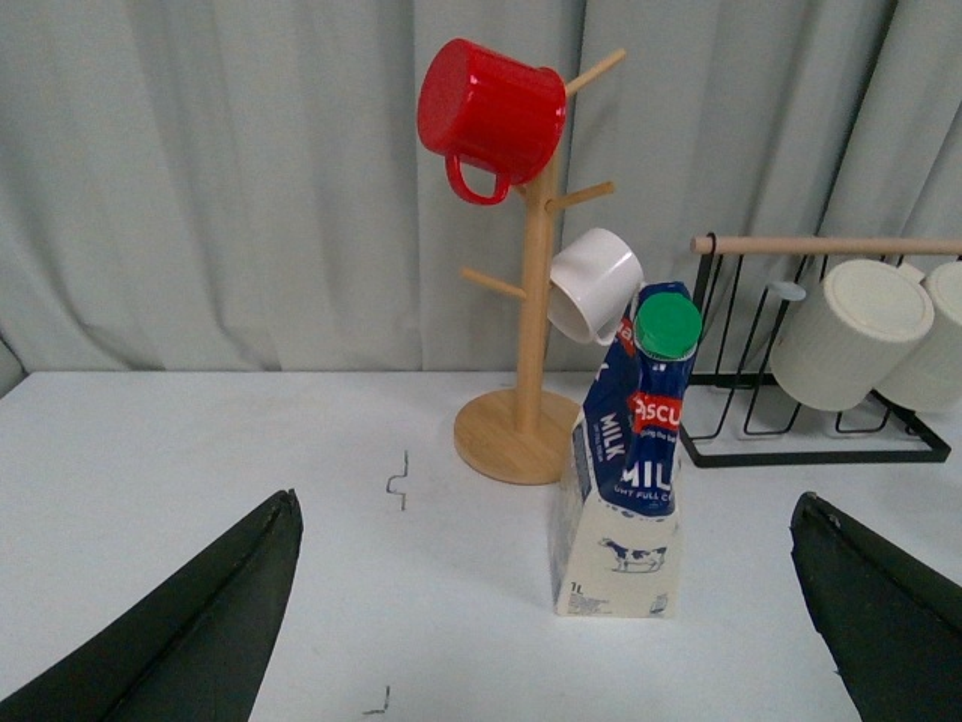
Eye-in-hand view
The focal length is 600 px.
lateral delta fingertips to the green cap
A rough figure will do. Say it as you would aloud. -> seventy-nine millimetres to the right
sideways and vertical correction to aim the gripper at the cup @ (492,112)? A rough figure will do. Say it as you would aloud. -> two millimetres to the left and twenty-six millimetres up
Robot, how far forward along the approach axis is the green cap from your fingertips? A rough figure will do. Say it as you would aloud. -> one hundred seventy-four millimetres
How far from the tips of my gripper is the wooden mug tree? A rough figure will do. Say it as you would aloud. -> four hundred seventeen millimetres
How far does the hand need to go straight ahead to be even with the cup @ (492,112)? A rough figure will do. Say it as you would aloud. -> two hundred ninety millimetres
